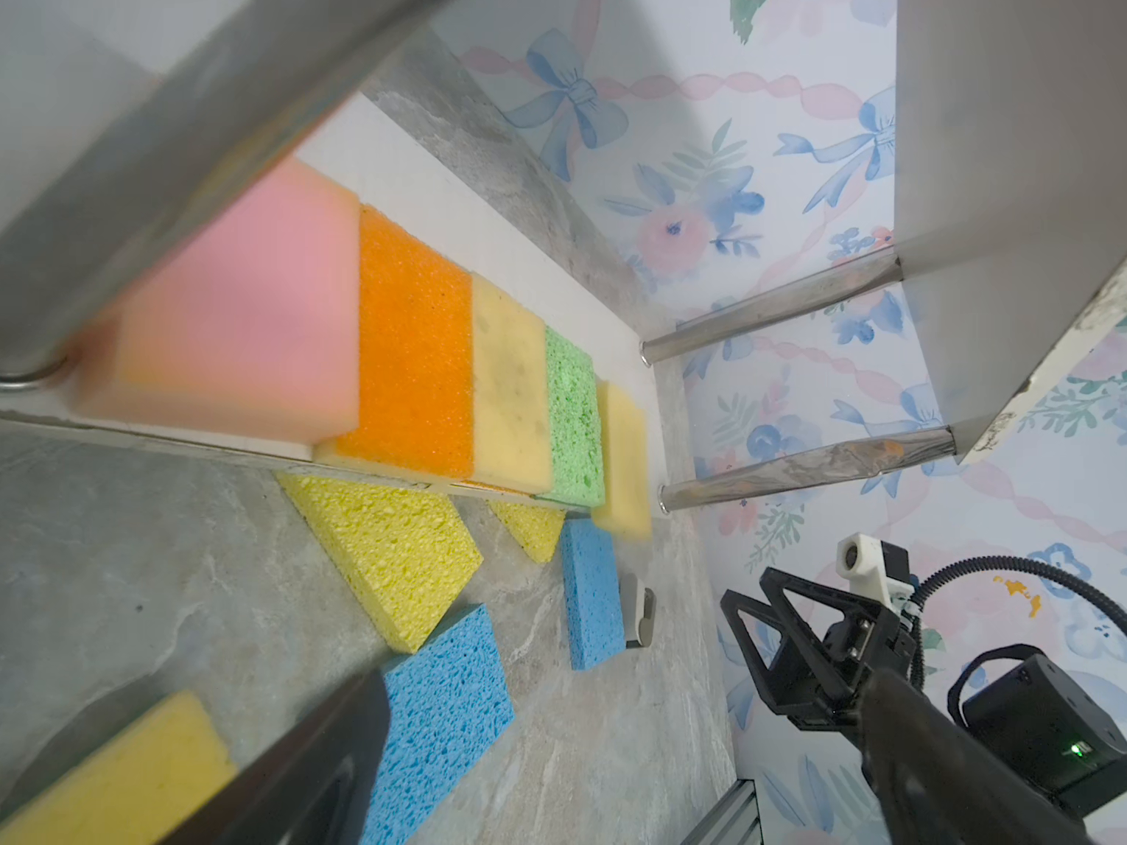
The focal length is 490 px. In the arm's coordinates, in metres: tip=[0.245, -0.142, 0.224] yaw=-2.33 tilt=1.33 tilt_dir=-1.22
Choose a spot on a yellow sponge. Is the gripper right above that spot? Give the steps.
Yellow sponge: pixel (396, 539)
Going straight down, the gripper lands at: (142, 725)
Gap right in the picture ≈ 0.082 m
Gap up in the picture ≈ 0.091 m
Picture right, in the arm's axes = (cos(yaw), sin(yaw)) = (cos(-2.33), sin(-2.33)) = (-0.688, -0.725)
Picture up, in the arm's axes = (-sin(yaw), cos(yaw)) = (0.725, -0.688)
Move = gap right × picture right + gap up × picture up = 0.082 × (-0.688, -0.725) + 0.091 × (0.725, -0.688) = (0.010, -0.122) m
Goal = tip + move = (0.245, -0.142) + (0.010, -0.122) = (0.255, -0.264) m
Length of the move = √(0.010² + (-0.122)²) = 0.122 m
Lined up (within 0.02 m)? 0.122 ≥ 0.02, so no
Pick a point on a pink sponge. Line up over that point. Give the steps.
Pink sponge: pixel (225, 349)
Going straight down, the gripper lands at: (142, 725)
Gap right in the picture ≈ -0.051 m (measured in the arm's xy plane; from this camera angle, the point appears right of the landing spot)
Gap up in the picture ≈ 0.091 m
Picture right, in the arm's axes = (cos(yaw), sin(yaw)) = (cos(-2.33), sin(-2.33)) = (-0.688, -0.725)
Picture up, in the arm's axes = (-sin(yaw), cos(yaw)) = (0.725, -0.688)
Move = gap right × picture right + gap up × picture up = -0.051 × (-0.688, -0.725) + 0.091 × (0.725, -0.688) = (0.101, -0.026) m
Goal = tip + move = (0.245, -0.142) + (0.101, -0.026) = (0.346, -0.168) m
Length of the move = √(0.101² + (-0.026)²) = 0.104 m
Lined up before the move (within 0.02 m)? 0.104 ≥ 0.02, so no
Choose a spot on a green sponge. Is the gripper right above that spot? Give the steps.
Green sponge: pixel (578, 471)
Going straight down, the gripper lands at: (142, 725)
Gap right in the picture ≈ 0.160 m
Gap up in the picture ≈ 0.149 m
Picture right, in the arm's axes = (cos(yaw), sin(yaw)) = (cos(-2.33), sin(-2.33)) = (-0.688, -0.725)
Picture up, in the arm's axes = (-sin(yaw), cos(yaw)) = (0.725, -0.688)
Move = gap right × picture right + gap up × picture up = 0.160 × (-0.688, -0.725) + 0.149 × (0.725, -0.688) = (-0.002, -0.219) m
Goal = tip + move = (0.245, -0.142) + (-0.002, -0.219) = (0.243, -0.361) m
Length of the move = √((-0.002)² + (-0.219)²) = 0.219 m
Lined up (within 0.02 m)? 0.219 ≥ 0.02, so no
